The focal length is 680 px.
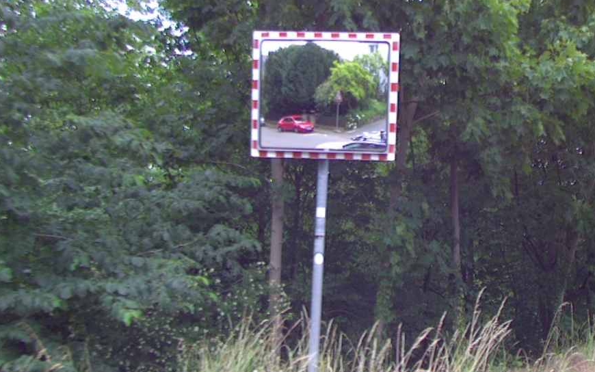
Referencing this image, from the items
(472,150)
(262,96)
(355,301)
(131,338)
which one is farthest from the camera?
(355,301)

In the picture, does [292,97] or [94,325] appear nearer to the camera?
[292,97]

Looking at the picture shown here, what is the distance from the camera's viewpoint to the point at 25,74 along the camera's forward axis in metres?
5.41

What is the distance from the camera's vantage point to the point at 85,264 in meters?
6.48

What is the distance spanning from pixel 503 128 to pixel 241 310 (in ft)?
13.0

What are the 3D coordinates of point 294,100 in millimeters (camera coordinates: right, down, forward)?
(-15, -616, 5296)

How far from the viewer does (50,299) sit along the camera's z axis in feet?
18.2

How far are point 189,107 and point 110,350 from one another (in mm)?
3178

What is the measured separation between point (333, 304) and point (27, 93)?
270 inches

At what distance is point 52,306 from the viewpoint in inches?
217

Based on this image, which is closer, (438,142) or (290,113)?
(290,113)

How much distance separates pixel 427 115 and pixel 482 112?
6.33ft

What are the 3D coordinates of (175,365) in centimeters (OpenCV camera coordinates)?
(-149, 211, 825)

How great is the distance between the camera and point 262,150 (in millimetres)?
5376

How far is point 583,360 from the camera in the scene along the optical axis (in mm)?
7643

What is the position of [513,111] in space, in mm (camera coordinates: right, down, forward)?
(2323, -761, 7239)

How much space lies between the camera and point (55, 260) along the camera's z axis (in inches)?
244

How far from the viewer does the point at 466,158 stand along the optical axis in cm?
921

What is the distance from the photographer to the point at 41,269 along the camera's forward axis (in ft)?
20.1

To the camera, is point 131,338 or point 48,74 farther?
point 131,338

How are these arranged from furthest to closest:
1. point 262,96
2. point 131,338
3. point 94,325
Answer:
point 131,338
point 94,325
point 262,96

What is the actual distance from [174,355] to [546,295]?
1047 centimetres

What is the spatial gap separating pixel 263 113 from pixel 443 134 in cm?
434
